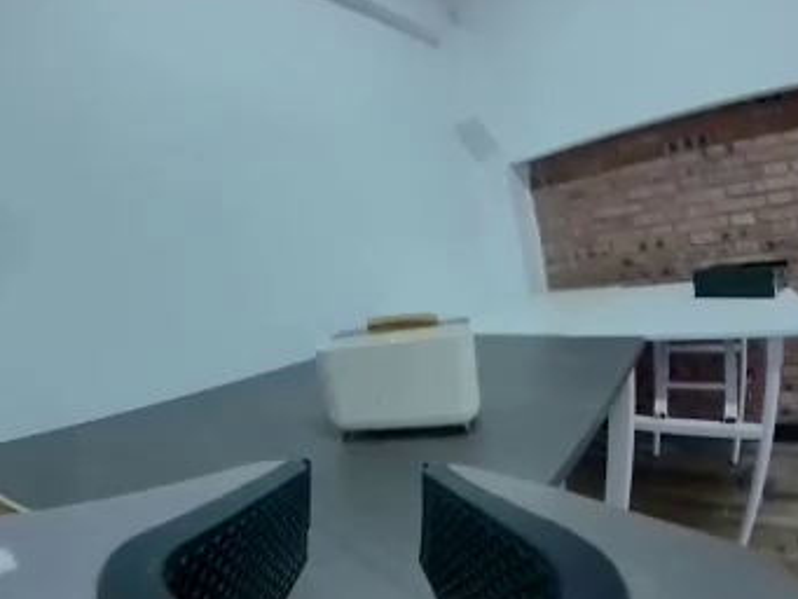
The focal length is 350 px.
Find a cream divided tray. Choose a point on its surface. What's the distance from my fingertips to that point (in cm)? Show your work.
Where the fingertips would meet: at (352, 471), depth ≈ 10.7 cm
Cream divided tray: at (401, 377), depth ≈ 41.6 cm
Ahead = object depth - fingertip depth = 41.6 - 10.7 = 30.9 cm
Right of the fingertips ≈ 3.9 cm
Down from the fingertips ≈ 3.4 cm
Distance = √(ahead² + right² + down²) = √(30.9² + 3.9² + 3.4²) = 31.3 cm
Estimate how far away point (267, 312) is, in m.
0.943
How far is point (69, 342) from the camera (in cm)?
62.5
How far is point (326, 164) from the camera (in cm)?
109.4
